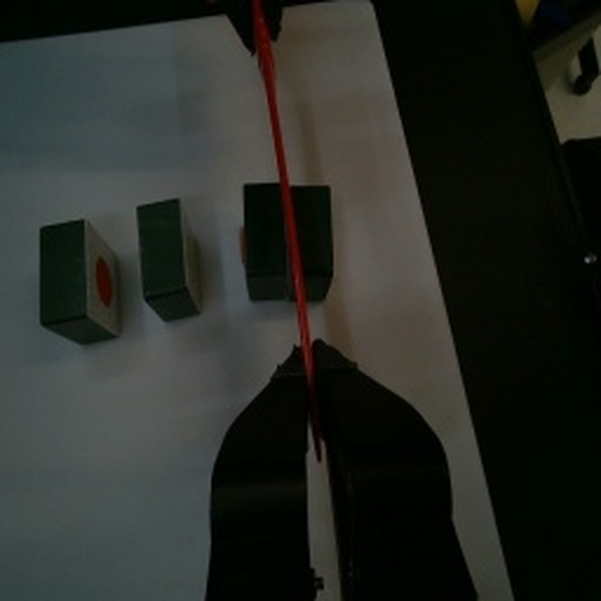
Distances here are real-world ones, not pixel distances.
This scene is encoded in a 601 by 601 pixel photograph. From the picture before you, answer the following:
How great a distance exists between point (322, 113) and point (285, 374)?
172 mm

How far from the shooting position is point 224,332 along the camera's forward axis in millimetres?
208

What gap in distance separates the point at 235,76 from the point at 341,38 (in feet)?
0.25

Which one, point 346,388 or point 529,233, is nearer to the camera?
point 346,388

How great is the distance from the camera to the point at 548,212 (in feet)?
0.76

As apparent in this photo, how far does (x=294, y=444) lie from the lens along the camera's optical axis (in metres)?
0.08

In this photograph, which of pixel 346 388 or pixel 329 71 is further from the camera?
pixel 329 71

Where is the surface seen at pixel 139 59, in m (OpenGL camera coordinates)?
(-0.107, 0.123, -0.238)

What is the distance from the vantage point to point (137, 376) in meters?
0.20

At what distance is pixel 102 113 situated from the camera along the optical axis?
0.754ft

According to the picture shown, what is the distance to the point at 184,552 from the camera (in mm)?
184

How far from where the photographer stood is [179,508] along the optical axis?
18.8cm

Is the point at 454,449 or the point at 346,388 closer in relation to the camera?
the point at 346,388

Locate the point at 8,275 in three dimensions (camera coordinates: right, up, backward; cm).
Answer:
(-17.2, 1.4, -21.0)

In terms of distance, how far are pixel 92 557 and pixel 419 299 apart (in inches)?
8.17

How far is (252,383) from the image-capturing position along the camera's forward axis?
0.20m

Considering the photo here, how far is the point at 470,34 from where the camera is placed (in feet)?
0.85

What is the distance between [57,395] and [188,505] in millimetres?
87

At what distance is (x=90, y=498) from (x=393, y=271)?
0.19 metres

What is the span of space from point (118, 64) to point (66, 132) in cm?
4.7

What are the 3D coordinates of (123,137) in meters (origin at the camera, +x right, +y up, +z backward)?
(-0.113, 0.081, -0.228)
